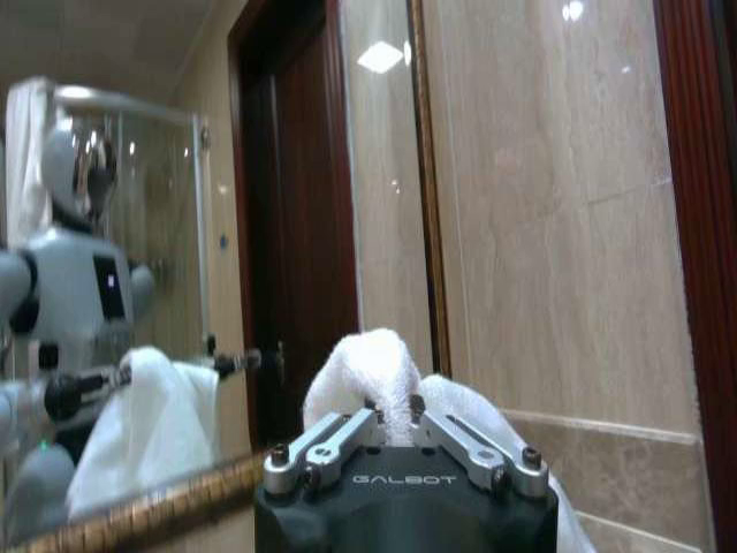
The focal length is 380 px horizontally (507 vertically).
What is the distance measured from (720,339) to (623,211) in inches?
7.45

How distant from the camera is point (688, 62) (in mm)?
536

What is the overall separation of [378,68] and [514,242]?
1.817ft

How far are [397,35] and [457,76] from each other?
228 mm

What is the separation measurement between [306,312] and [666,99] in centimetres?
122.0

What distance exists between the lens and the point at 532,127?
73.3 cm

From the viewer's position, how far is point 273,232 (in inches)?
67.83

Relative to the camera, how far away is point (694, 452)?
542 millimetres

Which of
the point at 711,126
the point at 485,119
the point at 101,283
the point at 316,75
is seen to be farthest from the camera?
the point at 316,75

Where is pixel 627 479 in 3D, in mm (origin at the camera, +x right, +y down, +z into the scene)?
(410, 239, 603)

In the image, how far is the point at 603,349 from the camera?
64.1 centimetres

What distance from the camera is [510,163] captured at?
766 mm

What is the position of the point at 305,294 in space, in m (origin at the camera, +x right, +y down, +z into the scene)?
(-0.268, 0.038, 1.518)

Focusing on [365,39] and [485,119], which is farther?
[365,39]

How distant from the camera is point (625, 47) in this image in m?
0.616

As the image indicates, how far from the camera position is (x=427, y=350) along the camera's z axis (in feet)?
3.042

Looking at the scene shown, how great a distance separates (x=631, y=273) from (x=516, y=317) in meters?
0.209

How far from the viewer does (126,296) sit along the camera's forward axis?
1.001 meters

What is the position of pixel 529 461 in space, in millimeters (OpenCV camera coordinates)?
(51, 44, 123)

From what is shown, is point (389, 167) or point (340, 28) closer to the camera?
point (389, 167)

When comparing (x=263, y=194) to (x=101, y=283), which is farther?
(x=263, y=194)

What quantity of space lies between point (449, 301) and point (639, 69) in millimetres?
447

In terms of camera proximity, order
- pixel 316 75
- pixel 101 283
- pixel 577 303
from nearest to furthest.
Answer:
pixel 577 303 < pixel 101 283 < pixel 316 75
